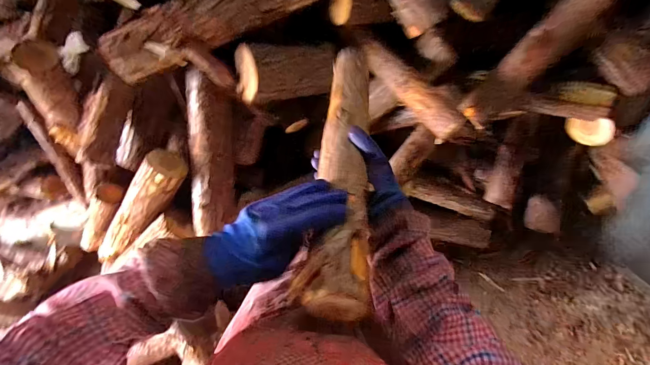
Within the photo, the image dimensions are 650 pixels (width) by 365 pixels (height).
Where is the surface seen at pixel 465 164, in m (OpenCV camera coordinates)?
(0.481, -0.062, 1.092)

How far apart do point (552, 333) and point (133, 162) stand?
1.670 m

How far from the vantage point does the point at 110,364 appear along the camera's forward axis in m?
0.304

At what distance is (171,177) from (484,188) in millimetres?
989

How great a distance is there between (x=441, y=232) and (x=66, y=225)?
1.536m

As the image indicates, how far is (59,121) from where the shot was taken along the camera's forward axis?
933 millimetres

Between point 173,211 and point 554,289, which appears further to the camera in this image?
point 554,289

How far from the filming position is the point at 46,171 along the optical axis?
118.8 cm

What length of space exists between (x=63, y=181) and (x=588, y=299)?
207.0 cm

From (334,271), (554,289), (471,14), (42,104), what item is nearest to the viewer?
(334,271)

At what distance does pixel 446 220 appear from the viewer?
1.200m

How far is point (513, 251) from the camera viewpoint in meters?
1.243

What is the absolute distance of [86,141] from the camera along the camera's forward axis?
842mm

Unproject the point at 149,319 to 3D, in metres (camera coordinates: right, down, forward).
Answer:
(-0.173, 0.136, 0.315)

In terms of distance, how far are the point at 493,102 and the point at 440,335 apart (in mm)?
679

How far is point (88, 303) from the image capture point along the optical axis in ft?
0.992

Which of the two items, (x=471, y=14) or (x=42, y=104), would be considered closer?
(x=471, y=14)

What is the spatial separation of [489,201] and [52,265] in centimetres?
178.4

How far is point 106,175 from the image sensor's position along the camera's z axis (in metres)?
0.954

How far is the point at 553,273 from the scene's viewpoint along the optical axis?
4.087 feet

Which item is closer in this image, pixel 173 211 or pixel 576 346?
pixel 173 211

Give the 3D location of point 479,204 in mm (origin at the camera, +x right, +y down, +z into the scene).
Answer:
(550, 78, 1134)

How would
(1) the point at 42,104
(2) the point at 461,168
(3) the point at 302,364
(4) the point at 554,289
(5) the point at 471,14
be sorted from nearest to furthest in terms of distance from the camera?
(3) the point at 302,364
(5) the point at 471,14
(1) the point at 42,104
(2) the point at 461,168
(4) the point at 554,289
